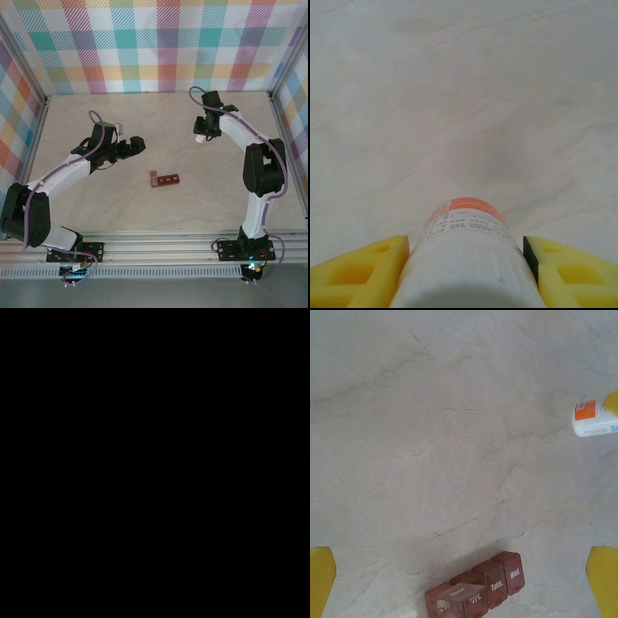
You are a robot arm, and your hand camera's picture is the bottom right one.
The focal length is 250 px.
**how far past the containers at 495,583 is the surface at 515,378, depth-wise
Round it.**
The surface at 515,378 sits 9 cm further back.

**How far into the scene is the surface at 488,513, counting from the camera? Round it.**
Looks like 29 cm.

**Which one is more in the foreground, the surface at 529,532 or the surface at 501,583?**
That's the surface at 501,583.

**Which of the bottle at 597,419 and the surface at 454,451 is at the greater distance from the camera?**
Looks like the bottle at 597,419.

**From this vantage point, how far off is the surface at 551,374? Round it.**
Maybe 40 cm.

